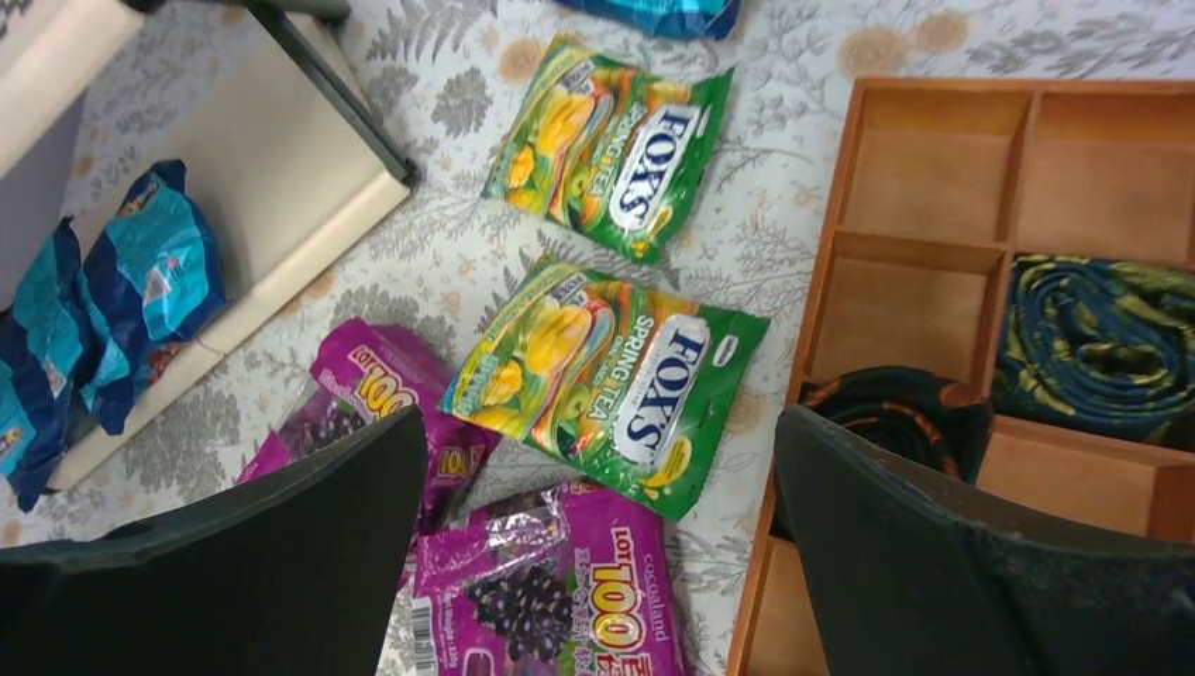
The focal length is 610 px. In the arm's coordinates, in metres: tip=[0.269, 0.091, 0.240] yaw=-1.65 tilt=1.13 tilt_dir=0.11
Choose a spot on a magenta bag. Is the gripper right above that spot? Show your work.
Magenta bag: pixel (541, 602)
Spot straight below the gripper: (754, 456)
Offset right in the picture ~ -0.114 m
Offset up in the picture ~ -0.081 m
Picture right, in the arm's axes = (cos(yaw), sin(yaw)) = (cos(-1.65), sin(-1.65)) = (-0.079, -0.997)
Picture up, in the arm's axes = (-sin(yaw), cos(yaw)) = (0.997, -0.079)
Move = offset right * picture right + offset up * picture up = -0.114 * (-0.079, -0.997) + (-0.081) * (0.997, -0.079) = (-0.072, 0.120) m
Target = tip + move = (0.269, 0.091) + (-0.072, 0.120) = (0.197, 0.211) m
Length of the move = sqrt((-0.072)**2 + 0.120**2) = 0.140 m
Lined up (within 0.02 m)? 0.140 >= 0.02, so no
